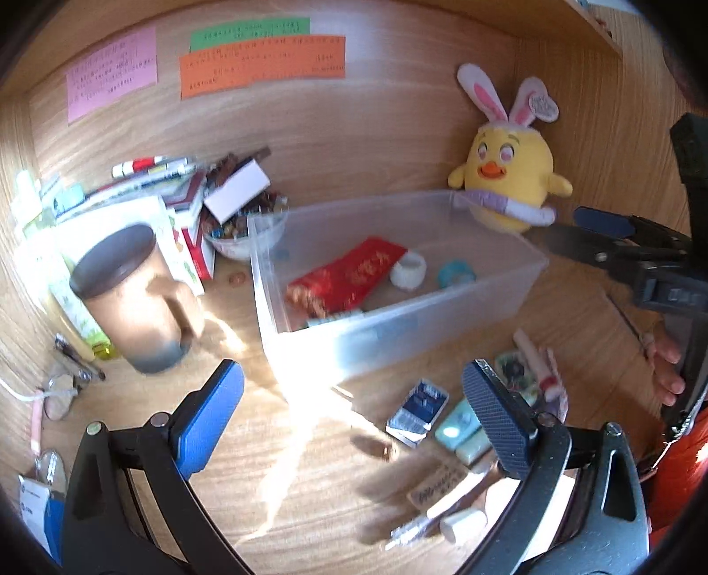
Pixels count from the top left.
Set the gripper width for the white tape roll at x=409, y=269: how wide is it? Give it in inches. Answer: It measures about 1.4 in.
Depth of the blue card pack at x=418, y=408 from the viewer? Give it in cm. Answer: Approximately 18.5 cm.
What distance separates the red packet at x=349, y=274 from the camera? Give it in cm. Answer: Close to 26.8 cm.
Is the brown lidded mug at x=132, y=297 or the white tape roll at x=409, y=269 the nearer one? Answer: The brown lidded mug.
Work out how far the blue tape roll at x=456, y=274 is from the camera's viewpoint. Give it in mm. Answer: Roughly 261 mm from the viewpoint.
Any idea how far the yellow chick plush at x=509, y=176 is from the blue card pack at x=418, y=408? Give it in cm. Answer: Estimated: 32.1 cm.
